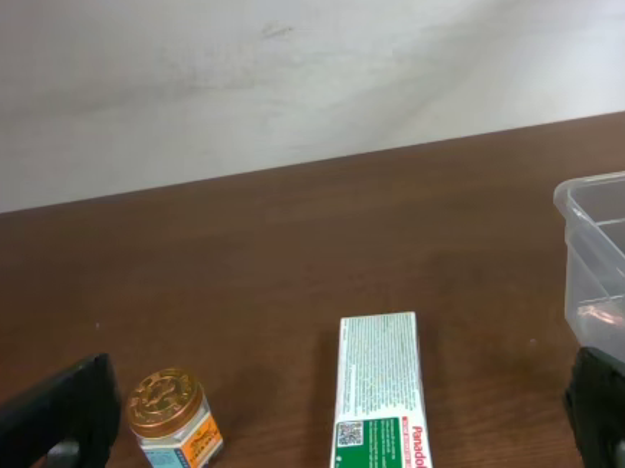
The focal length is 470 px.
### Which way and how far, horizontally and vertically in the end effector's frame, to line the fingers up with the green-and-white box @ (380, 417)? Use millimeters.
You'd move 18mm to the right and 135mm down.

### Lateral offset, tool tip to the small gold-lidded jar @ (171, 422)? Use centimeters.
Should be 9cm to the left.

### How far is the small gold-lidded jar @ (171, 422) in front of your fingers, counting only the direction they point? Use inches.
4in forward.

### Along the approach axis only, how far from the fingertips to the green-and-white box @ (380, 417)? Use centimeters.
Approximately 10cm.

